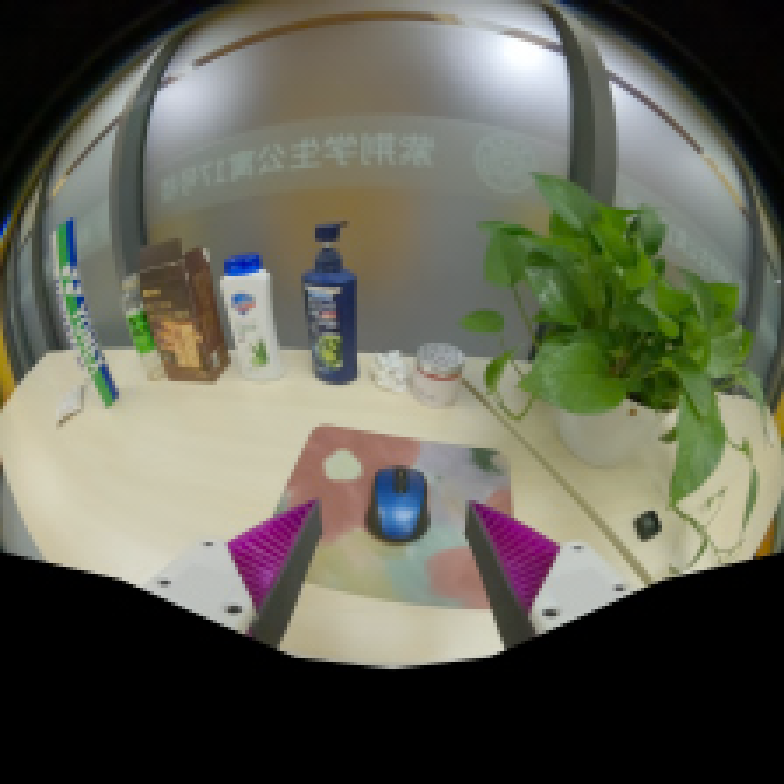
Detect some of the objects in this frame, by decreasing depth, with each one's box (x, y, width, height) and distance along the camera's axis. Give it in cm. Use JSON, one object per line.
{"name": "crumpled white tissue", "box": [371, 350, 39, 42], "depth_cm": 46.4}
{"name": "small round jar", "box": [410, 343, 56, 67], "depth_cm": 40.7}
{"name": "dark blue pump bottle", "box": [301, 220, 56, 165], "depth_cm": 37.6}
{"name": "white bottle with blue cap", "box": [220, 256, 64, 126], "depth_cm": 37.2}
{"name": "brown box", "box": [140, 238, 91, 144], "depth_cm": 35.2}
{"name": "colorful mouse pad", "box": [276, 427, 235, 182], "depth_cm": 34.8}
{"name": "blue computer mouse", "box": [368, 466, 62, 76], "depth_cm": 27.4}

